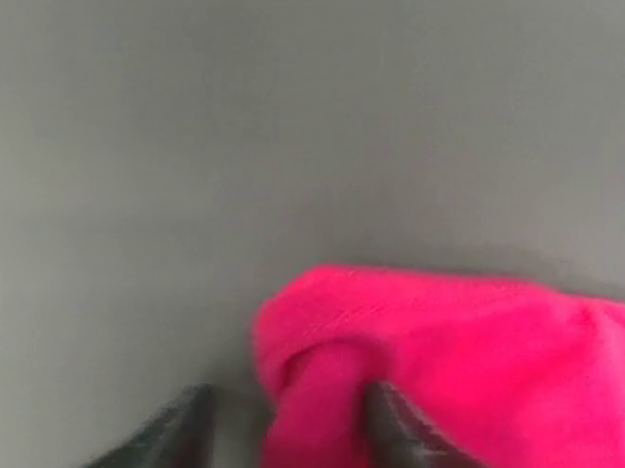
The nearer to the camera, of the point at (599, 168) and the pink t-shirt located at (546, 406), is the pink t-shirt located at (546, 406).
Going straight from the pink t-shirt located at (546, 406) to the point at (96, 284) covers 3.5 inches.
The camera sees the point at (241, 361) at a depth of 5.9 inches.
The point at (96, 284) lies at roughly 5.4 inches from the camera.
The point at (226, 435) and the point at (599, 168) are 3.9 inches apart.
